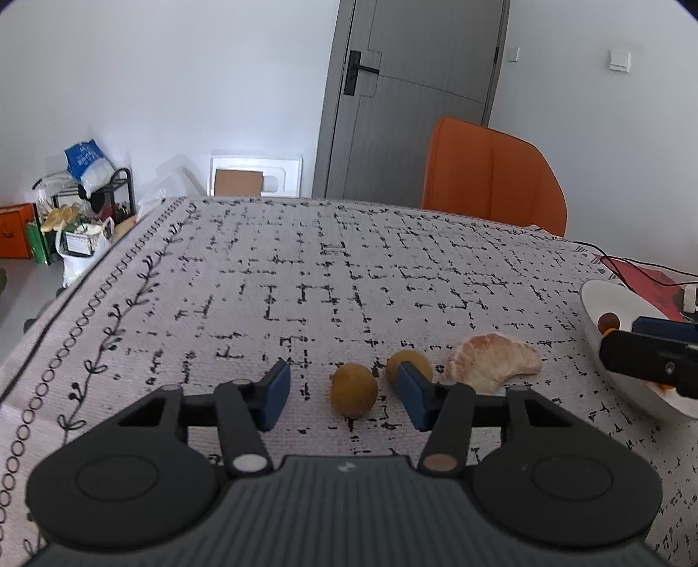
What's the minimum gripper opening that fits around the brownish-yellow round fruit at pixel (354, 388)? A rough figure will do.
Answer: 1 inch
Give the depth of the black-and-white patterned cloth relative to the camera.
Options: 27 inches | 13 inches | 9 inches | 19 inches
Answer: 9 inches
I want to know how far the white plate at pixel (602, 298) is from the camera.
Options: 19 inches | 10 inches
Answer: 10 inches
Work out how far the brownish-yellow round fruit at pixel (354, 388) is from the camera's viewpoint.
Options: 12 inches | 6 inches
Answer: 6 inches
